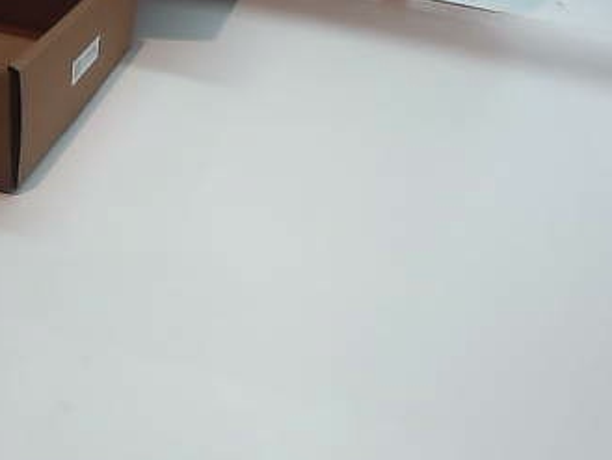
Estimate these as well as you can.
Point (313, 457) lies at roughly 0.29 m from the camera.
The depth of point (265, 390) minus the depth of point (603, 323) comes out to -0.07 m.
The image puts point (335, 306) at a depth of 0.35 m.
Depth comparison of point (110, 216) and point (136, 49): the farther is point (136, 49).
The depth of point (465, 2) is 0.71 m.
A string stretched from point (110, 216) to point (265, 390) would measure 0.12 m.
